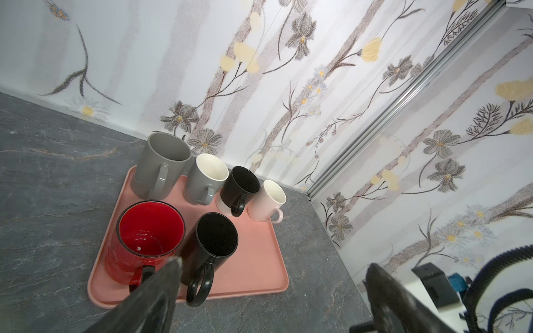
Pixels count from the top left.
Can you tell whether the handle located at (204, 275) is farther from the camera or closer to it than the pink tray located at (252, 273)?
Closer

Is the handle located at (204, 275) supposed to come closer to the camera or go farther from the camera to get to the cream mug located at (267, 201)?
Farther

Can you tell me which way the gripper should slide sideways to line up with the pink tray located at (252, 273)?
Left

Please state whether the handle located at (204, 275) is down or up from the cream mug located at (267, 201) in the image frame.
Down

